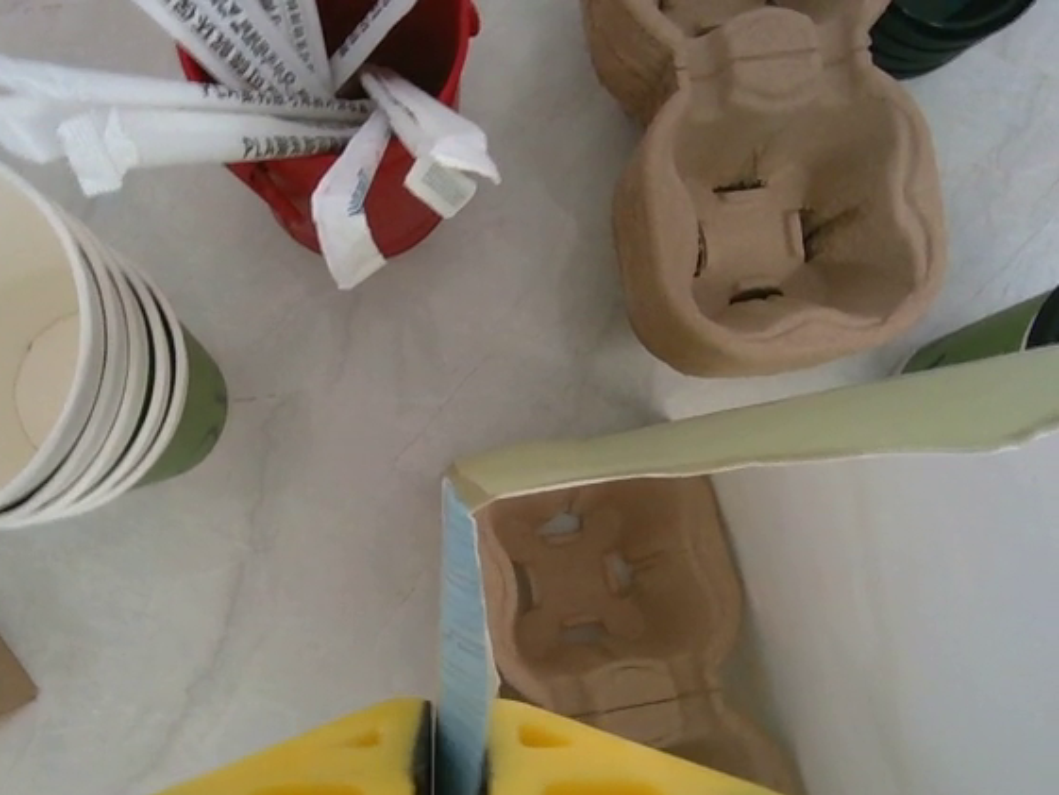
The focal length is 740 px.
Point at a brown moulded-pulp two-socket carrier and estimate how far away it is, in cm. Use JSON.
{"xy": [612, 584], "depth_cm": 32.5}
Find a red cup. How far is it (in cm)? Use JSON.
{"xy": [427, 42], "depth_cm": 26.5}
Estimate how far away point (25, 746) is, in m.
0.33
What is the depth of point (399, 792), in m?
0.07
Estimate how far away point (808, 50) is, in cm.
25.9
